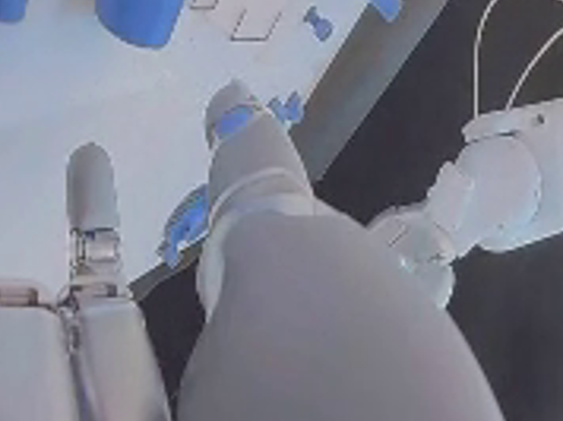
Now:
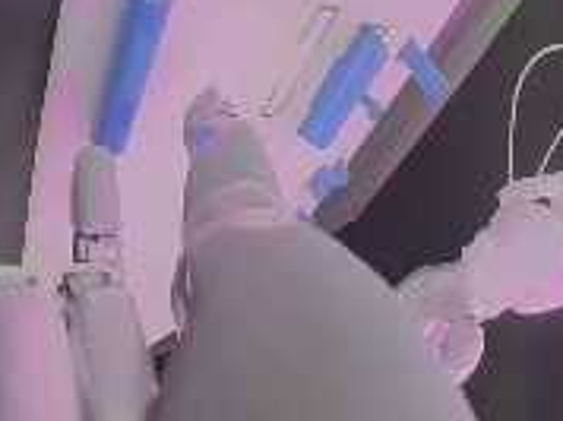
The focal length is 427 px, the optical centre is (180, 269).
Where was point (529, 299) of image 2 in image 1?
[498, 235]
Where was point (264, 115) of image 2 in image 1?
[192, 8]
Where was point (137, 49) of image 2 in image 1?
out of view
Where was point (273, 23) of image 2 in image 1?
out of view
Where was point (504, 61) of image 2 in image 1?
out of view
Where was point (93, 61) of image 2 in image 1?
out of view
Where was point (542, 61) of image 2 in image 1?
out of view
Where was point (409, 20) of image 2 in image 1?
out of view
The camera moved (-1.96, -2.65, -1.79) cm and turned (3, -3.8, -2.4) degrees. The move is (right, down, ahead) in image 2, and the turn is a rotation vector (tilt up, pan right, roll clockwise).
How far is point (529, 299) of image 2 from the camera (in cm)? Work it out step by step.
In image 1: (498, 235)
Lens distortion: too large to triangulate
Estimated depth ≈ 33.2 cm
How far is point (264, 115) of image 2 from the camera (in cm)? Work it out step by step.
In image 1: (192, 8)
Lens distortion: too large to triangulate
Estimated depth ≈ 21.5 cm
